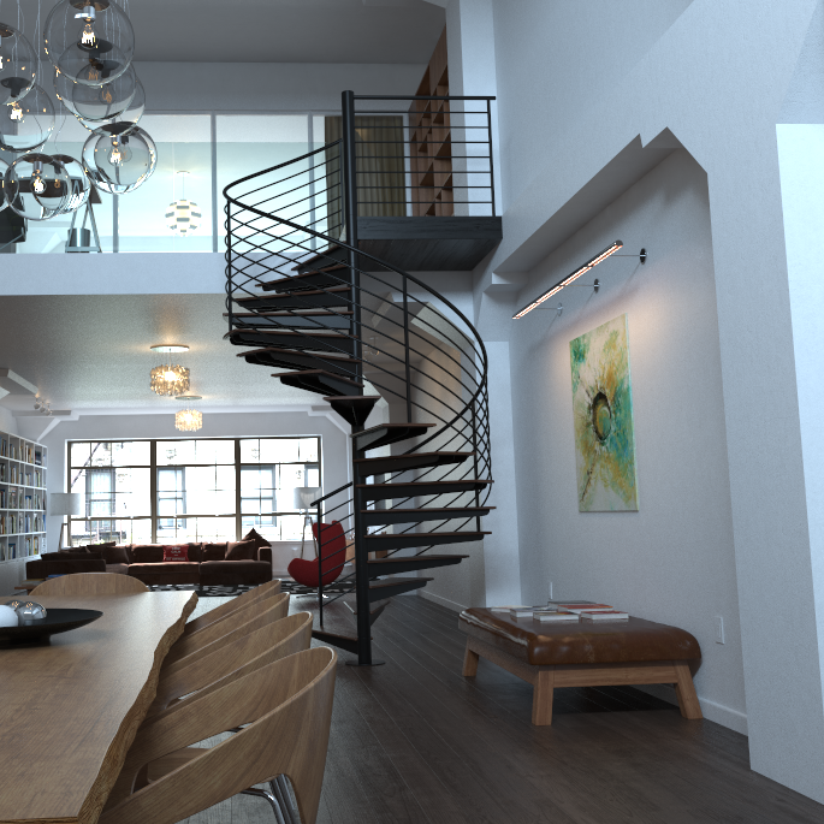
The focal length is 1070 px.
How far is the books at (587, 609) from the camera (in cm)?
651.8
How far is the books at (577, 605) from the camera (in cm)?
683.5
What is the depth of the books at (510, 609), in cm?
676.2
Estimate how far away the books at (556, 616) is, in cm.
619.3
